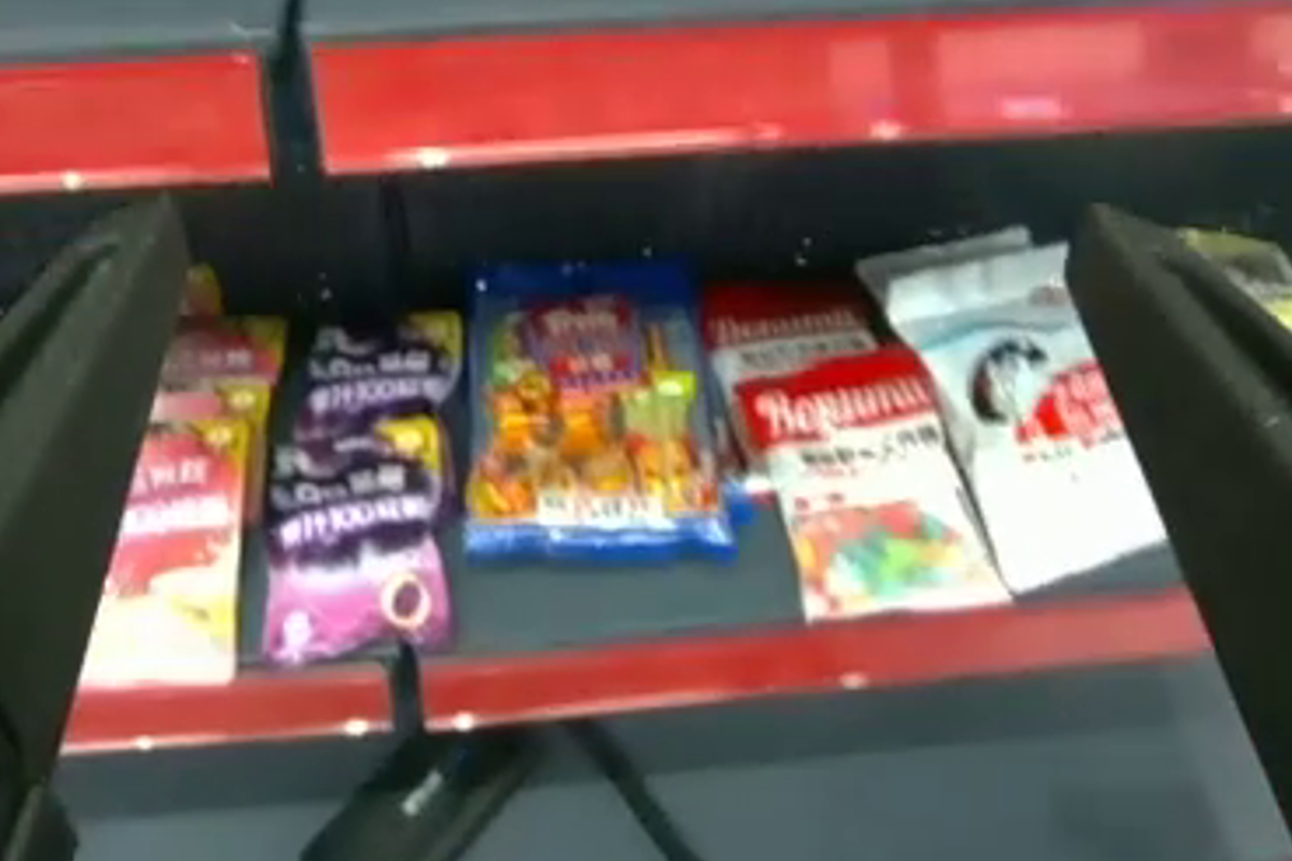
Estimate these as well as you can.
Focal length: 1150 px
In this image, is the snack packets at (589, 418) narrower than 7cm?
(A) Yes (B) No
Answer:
B
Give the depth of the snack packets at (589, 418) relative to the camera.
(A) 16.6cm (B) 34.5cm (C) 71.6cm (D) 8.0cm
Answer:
C
